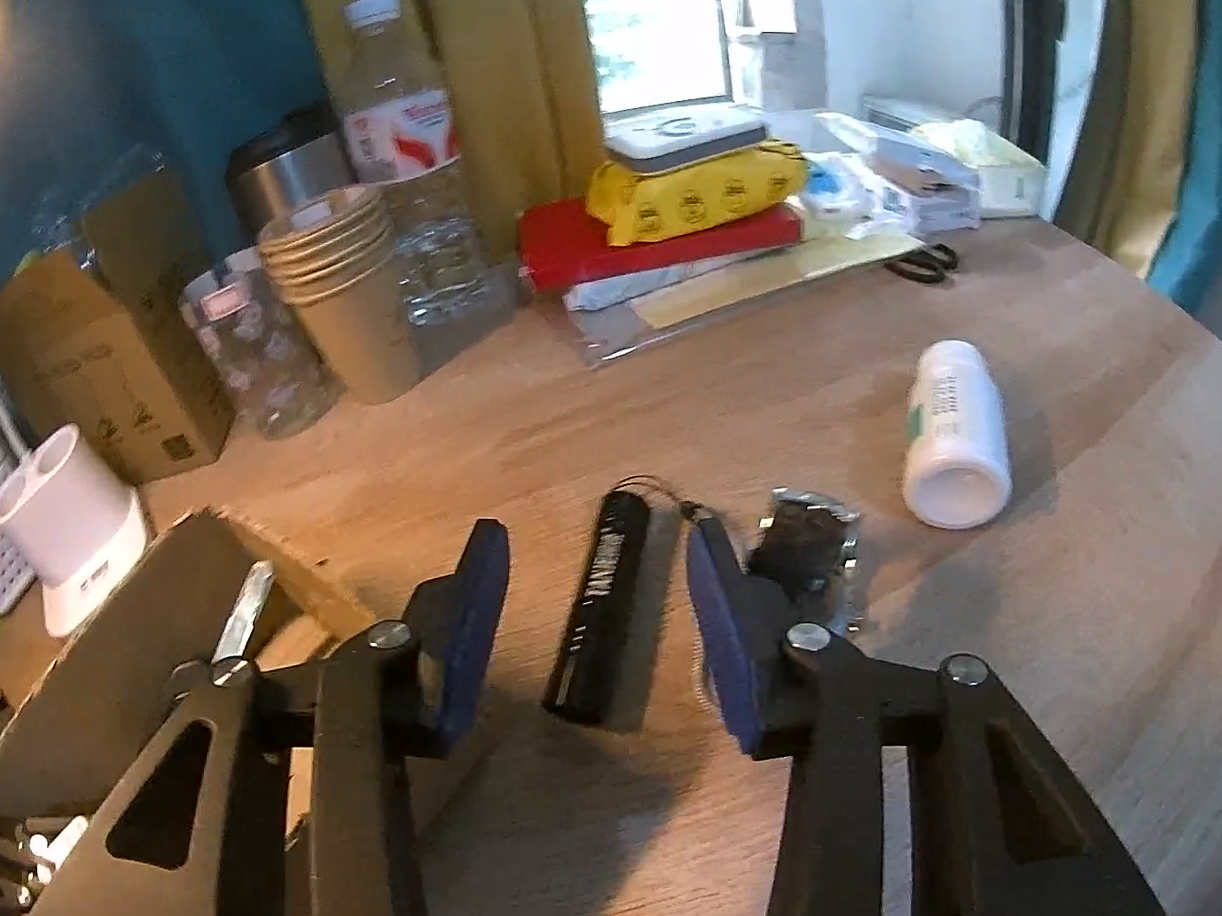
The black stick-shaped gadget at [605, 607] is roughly 2.1 centimetres across.
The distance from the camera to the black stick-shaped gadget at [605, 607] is 16.8 centimetres.
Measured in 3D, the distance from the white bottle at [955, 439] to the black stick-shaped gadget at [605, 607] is 13.4 centimetres.
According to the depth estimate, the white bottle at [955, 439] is 16.1 centimetres from the camera.
